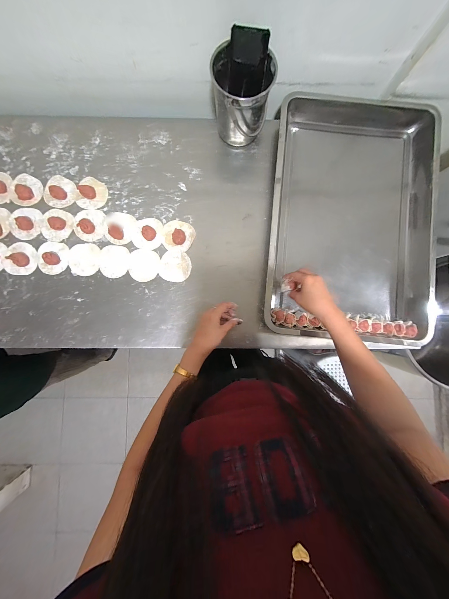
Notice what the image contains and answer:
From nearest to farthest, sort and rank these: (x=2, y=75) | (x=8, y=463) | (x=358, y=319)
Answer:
(x=358, y=319) < (x=2, y=75) < (x=8, y=463)

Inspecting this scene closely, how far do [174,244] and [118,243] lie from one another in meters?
0.144

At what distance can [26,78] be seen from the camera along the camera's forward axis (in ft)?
1.907

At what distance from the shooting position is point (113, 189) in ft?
1.714

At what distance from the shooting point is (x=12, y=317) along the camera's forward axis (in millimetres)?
507

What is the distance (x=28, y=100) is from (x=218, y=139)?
0.593 metres

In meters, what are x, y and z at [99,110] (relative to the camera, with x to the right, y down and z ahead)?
(-0.403, -0.609, 0.649)

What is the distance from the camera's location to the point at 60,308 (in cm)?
50.3

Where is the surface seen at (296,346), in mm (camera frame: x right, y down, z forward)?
(186, 121, 522)

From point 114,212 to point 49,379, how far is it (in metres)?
0.772

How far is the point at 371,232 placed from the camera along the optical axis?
1.785ft

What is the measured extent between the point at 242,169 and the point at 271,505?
62.5 cm

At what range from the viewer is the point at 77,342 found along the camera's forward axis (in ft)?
1.639

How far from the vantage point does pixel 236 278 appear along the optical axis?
1.728 feet

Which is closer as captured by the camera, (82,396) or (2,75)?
(2,75)

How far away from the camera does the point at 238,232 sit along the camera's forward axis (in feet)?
1.732

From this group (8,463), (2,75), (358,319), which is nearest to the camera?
(358,319)

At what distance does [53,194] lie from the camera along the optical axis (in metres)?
0.506

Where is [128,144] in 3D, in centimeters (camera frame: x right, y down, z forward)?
(-25.1, -40.9, 53.0)

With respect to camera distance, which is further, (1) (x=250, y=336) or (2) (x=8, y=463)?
(2) (x=8, y=463)

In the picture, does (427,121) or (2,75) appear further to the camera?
(2,75)

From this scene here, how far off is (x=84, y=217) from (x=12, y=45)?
533 mm

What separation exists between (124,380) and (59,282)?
0.955 meters
